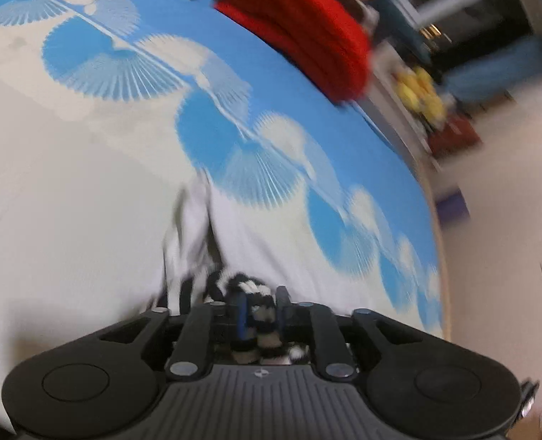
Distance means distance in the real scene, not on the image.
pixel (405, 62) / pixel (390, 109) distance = 0.894 m
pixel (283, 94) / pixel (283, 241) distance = 0.411 m
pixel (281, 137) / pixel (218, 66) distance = 0.213 m
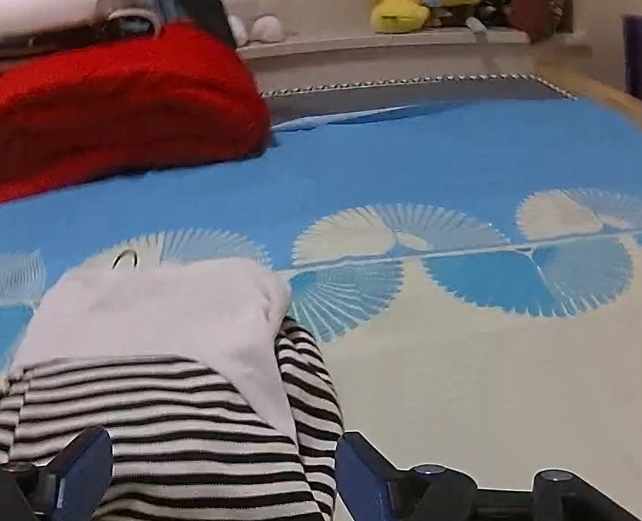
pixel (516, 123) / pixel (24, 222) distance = 0.993 m
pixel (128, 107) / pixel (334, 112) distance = 0.492 m
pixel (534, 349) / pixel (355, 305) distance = 0.194 m
